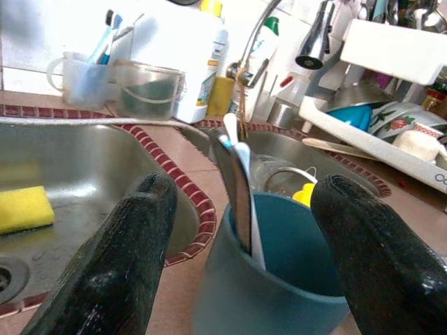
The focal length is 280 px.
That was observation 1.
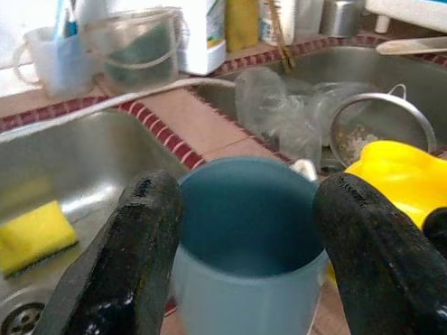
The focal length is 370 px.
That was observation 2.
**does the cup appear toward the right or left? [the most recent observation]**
left

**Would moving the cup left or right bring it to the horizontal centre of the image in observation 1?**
right

